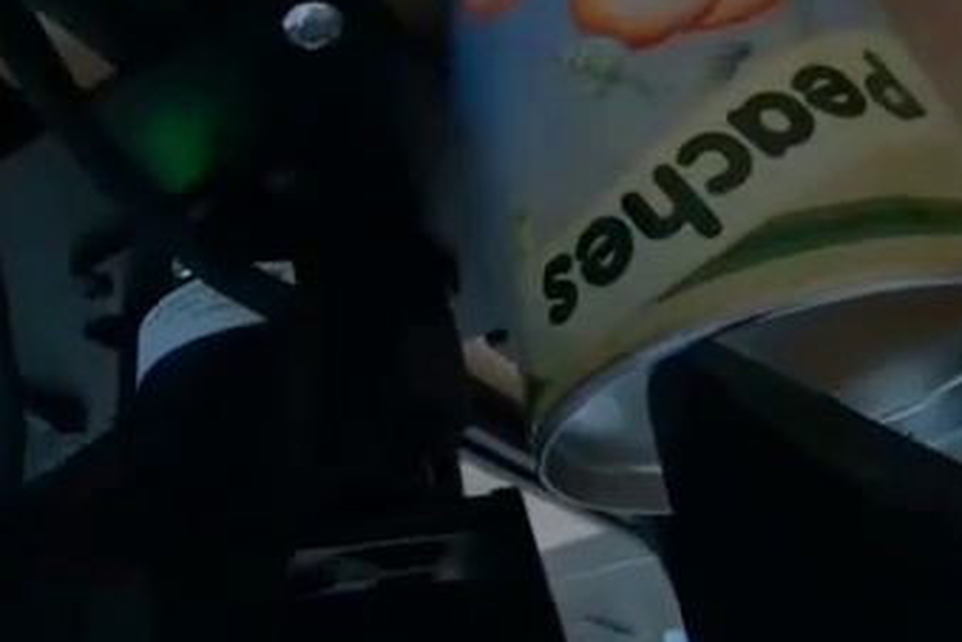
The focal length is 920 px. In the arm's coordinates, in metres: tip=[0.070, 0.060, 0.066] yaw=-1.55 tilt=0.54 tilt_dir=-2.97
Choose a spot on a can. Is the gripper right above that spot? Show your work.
Can: at (727, 174)
Where the gripper would land: (438, 20)
Gap right in the image ≈ 0.027 m
Gap up in the image ≈ 0.017 m (measured in the arm's xy plane; from this camera angle, the point appears below the landing spot)
Image right, in the arm's axes = (cos(yaw), sin(yaw)) = (cos(-1.55), sin(-1.55)) = (0.021, -1.000)
Image up, in the arm's axes = (-sin(yaw), cos(yaw)) = (1.000, 0.021)
Move = gap right × image right + gap up × image up = 0.027 × (0.021, -1.000) + 0.017 × (1.000, 0.021) = (0.018, -0.027) m
Goal = tip + move = (0.070, 0.060) + (0.018, -0.027) = (0.088, 0.033) m
Length of the move = √(0.018² + (-0.027)²) = 0.032 m
Lined up (within 0.02 m)? 0.032 ≥ 0.02, so no
